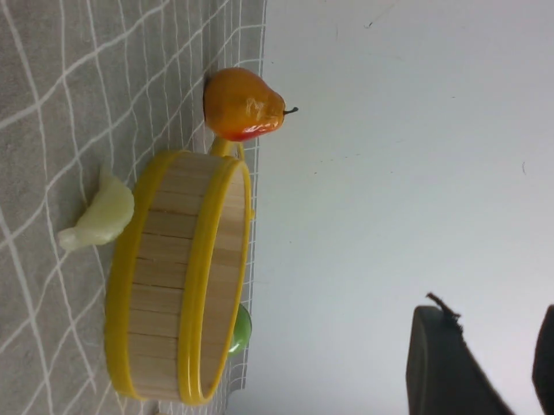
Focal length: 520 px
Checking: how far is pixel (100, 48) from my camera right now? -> It's roughly 12.7 in from the lens.
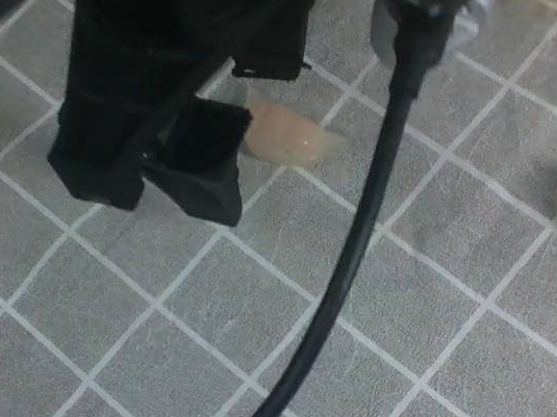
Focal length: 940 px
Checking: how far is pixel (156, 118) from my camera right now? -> It's roughly 10.1 in from the lens.
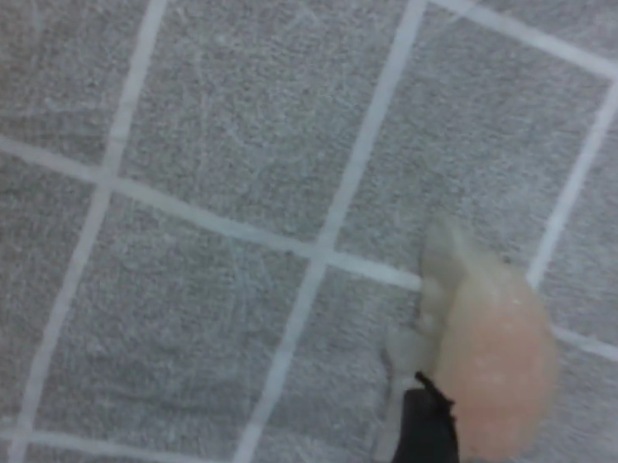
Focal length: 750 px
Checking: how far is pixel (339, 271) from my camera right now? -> It's roughly 5.8 in from the lens.
